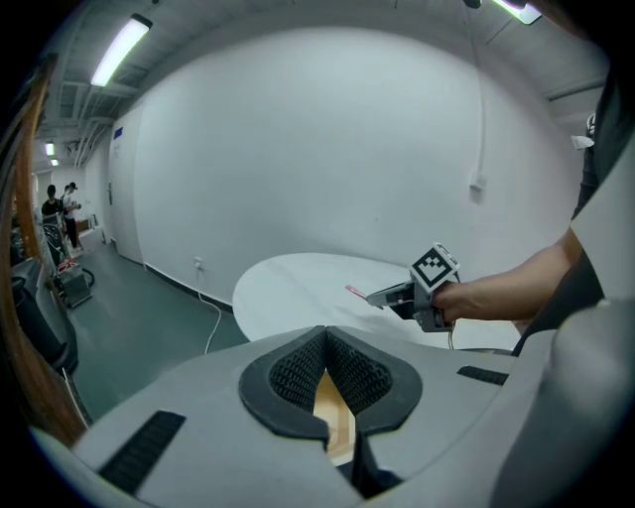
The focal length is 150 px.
estimated depth of the surface at (412, 292)	26 centimeters.
deeper object, the surface at (209, 234) vs the surface at (333, 337)	The surface at (209, 234).
distant one of the surface at (266, 288), the surface at (335, 208)	The surface at (335, 208).
